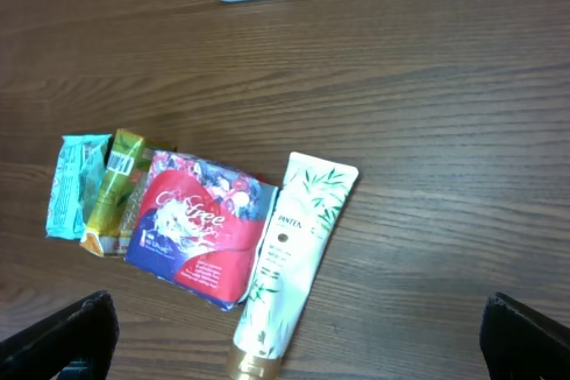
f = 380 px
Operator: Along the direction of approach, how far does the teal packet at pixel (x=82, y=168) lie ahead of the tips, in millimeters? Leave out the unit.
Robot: 337
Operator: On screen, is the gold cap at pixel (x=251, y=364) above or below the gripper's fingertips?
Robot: below
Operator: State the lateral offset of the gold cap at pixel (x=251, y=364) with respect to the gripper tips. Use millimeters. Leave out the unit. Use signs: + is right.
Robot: -39
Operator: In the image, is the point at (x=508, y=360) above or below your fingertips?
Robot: below
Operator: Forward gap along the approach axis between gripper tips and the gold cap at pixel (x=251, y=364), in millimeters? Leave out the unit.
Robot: 153
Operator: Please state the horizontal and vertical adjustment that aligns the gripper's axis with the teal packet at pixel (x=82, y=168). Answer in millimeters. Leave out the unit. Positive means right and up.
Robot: -259, -108
